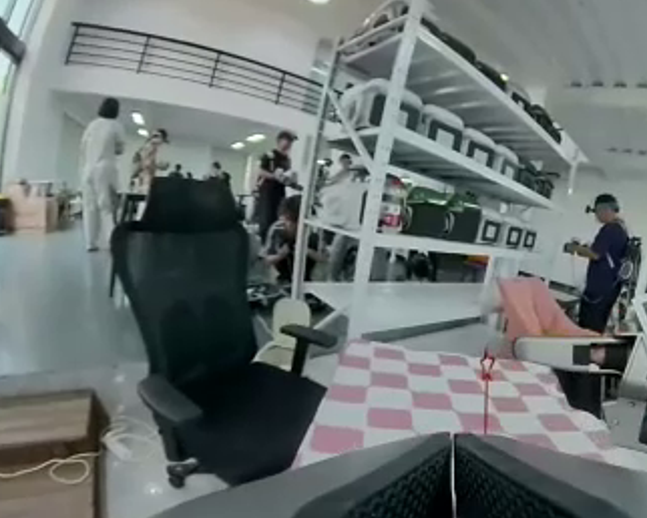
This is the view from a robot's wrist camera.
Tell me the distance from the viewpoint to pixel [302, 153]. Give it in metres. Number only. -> 7.28
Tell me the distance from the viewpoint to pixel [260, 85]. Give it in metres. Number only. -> 6.78
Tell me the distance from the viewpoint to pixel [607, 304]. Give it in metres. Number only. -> 1.74
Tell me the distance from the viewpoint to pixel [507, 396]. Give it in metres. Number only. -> 0.57
